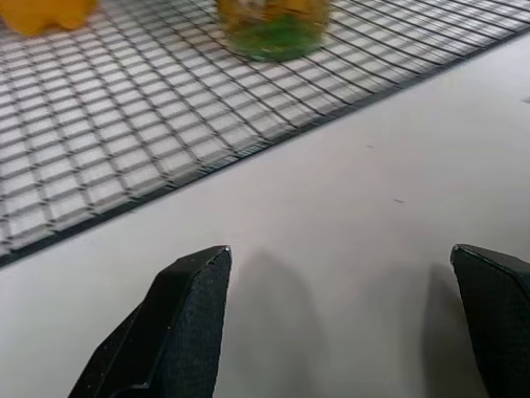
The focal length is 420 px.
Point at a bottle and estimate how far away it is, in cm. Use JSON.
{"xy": [274, 19], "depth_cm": 18.9}
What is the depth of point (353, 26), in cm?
22.4
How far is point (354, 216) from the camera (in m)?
0.127
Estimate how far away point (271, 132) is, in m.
0.163
